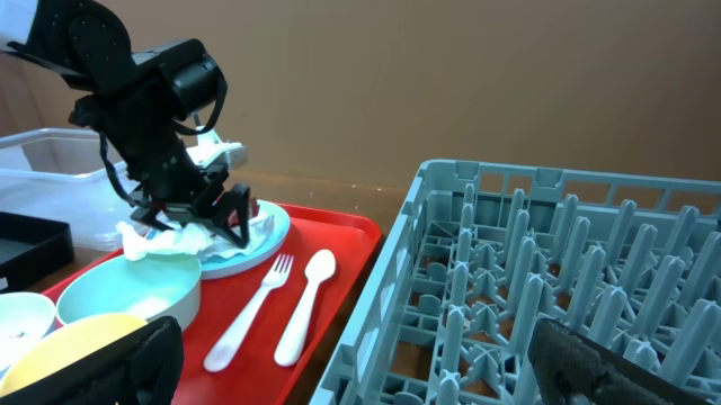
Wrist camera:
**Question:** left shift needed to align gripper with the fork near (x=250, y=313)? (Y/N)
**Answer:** Y.

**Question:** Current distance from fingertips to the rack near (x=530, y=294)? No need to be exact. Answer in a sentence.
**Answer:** It measures 0.23 meters.

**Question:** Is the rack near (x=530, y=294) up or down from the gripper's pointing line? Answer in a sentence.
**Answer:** Go down.

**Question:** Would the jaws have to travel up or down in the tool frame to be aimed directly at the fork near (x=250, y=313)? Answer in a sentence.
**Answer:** It's down in the gripper's frame.

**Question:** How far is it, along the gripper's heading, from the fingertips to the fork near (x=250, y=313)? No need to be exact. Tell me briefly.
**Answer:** 0.20 meters along the approach axis.

